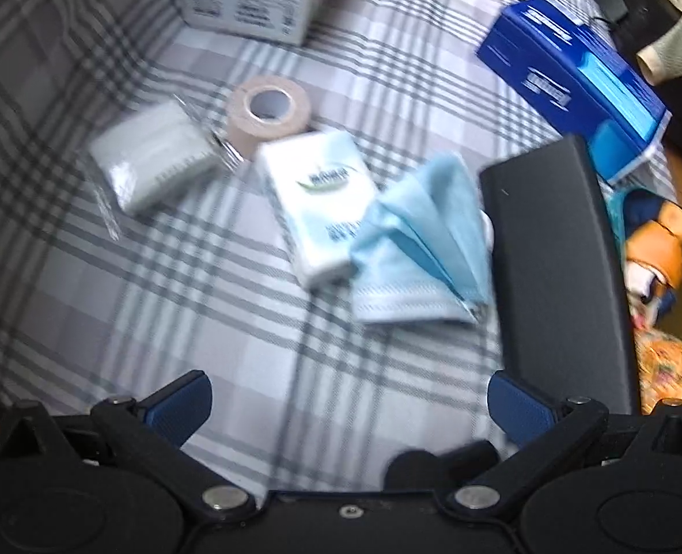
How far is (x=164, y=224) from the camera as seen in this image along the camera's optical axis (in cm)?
21.2

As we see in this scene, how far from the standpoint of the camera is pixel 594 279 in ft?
0.623

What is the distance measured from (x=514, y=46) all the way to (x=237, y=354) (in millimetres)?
293

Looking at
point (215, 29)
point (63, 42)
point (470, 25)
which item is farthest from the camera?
point (470, 25)

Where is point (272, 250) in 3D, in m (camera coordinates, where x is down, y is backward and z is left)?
(-0.014, -0.218, 0.035)

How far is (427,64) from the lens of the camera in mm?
293

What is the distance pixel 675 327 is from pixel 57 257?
417 millimetres

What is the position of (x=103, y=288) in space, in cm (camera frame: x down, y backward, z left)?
(0.6, -19.4, 12.0)

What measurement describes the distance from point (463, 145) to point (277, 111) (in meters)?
0.126

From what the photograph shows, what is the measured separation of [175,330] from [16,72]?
0.536 feet

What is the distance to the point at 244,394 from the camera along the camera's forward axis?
0.629 ft

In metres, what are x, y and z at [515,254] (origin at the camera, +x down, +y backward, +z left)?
(-0.012, -0.224, -0.096)

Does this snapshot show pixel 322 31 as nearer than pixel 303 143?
No

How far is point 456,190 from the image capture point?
199 millimetres

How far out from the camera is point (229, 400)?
190mm

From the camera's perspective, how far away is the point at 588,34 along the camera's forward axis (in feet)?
0.908

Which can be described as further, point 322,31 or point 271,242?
point 322,31

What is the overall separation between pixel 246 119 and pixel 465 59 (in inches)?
7.79

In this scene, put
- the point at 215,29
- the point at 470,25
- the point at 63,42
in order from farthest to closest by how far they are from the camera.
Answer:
the point at 470,25
the point at 215,29
the point at 63,42

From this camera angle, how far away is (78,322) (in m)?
0.185

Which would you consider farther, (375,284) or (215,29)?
(215,29)

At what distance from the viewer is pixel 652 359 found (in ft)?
0.647

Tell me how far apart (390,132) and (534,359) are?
0.161m
